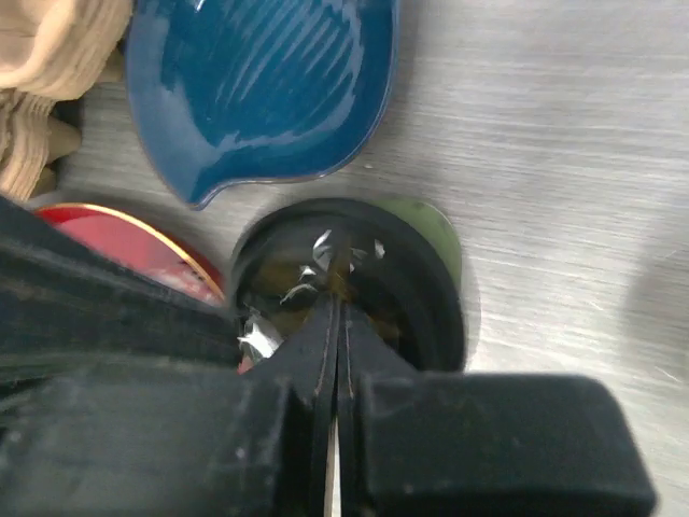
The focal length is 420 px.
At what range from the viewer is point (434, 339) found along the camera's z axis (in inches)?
5.10

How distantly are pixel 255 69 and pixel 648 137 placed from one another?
20.8 cm

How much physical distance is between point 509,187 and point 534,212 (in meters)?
0.018

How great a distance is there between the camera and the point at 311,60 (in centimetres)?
23.0

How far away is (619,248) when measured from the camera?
212 mm

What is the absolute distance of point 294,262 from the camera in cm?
13.9

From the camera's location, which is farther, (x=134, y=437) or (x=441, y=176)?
(x=441, y=176)

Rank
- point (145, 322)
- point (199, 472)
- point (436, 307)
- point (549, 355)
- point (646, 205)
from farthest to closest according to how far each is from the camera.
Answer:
point (549, 355), point (646, 205), point (436, 307), point (145, 322), point (199, 472)

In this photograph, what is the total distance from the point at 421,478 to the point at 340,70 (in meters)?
0.225

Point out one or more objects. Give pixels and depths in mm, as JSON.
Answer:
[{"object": "blue dish", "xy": [258, 86], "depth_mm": 243}]

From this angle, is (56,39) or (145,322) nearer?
(145,322)

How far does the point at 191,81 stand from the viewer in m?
0.251

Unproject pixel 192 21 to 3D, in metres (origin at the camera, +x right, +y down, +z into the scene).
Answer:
(-0.089, -0.138, 0.242)

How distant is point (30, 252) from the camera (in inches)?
2.86

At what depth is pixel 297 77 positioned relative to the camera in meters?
0.235

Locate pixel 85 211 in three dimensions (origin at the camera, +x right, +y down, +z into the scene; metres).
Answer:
(-0.186, -0.033, 0.298)

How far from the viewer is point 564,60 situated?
20.5cm

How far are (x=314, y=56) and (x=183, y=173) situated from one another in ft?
0.337
